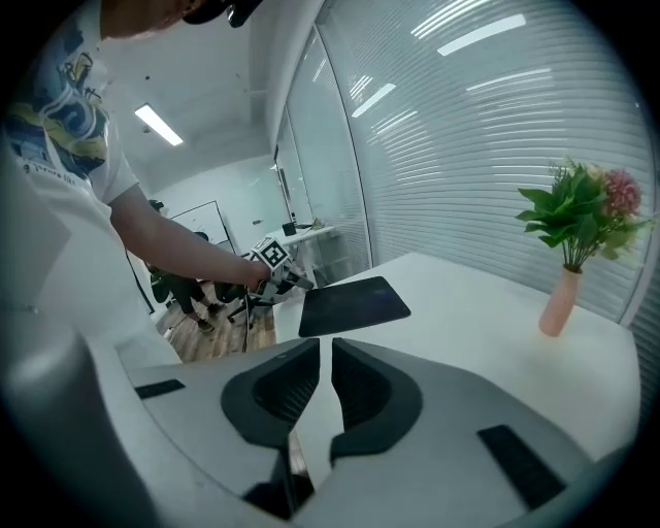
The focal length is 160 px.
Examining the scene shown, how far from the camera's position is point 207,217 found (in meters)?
2.976

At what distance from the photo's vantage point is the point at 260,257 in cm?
36.8

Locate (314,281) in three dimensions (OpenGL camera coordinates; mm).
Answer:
(-158, -200, -1582)

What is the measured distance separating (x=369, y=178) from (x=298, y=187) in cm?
157.9

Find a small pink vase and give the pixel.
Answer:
(557, 300)

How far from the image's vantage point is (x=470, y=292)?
316 mm

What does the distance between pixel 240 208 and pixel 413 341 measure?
13.710 feet

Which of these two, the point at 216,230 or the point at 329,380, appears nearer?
the point at 329,380

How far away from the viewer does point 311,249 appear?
8.230 ft

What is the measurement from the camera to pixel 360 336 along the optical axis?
30.0cm

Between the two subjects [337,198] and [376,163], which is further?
[337,198]

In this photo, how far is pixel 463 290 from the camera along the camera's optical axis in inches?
13.11

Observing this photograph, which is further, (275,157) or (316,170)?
(275,157)

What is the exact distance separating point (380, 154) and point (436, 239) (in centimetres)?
47.2

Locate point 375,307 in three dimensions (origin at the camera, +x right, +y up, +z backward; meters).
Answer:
(0.116, -0.115, -0.370)

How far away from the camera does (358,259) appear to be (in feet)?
3.915

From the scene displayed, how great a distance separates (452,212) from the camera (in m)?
0.434

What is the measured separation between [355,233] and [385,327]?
0.878m
